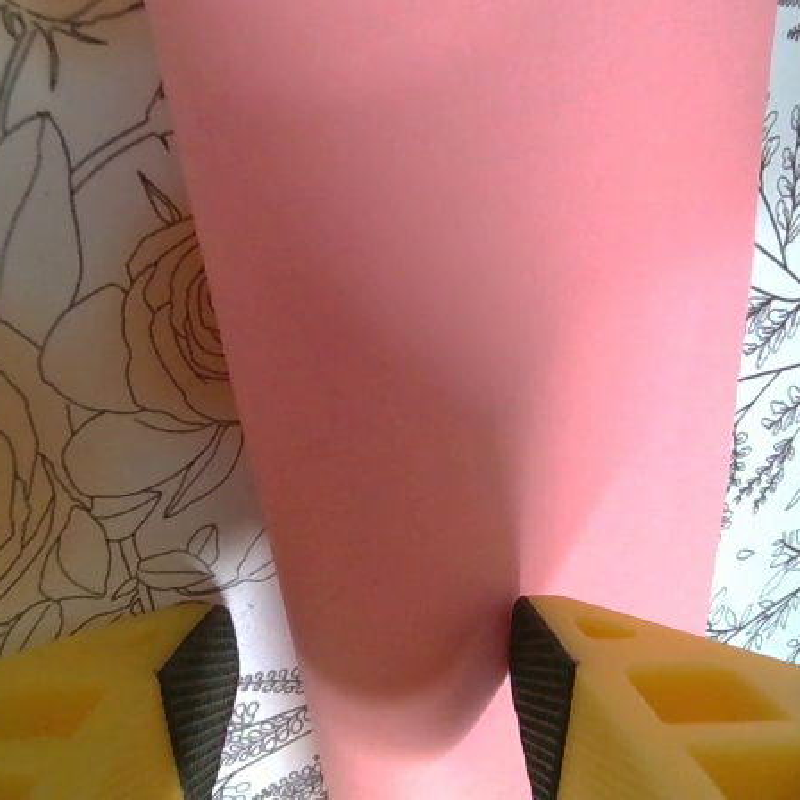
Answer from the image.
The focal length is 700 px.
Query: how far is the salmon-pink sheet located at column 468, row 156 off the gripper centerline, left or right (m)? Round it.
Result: right by 0.01 metres
